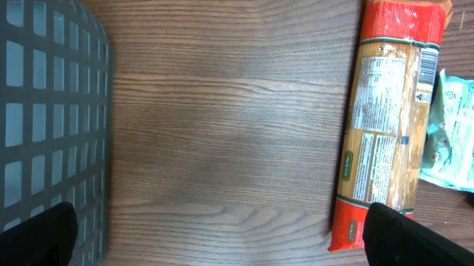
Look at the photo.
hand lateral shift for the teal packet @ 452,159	Right: 257 mm
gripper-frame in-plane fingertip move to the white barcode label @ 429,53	Right: 229 mm; up: 11 mm
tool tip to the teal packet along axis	174 mm
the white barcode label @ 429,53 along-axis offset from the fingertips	220 mm
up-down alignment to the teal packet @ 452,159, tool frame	Down: 93 mm
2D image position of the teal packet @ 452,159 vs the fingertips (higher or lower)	Higher
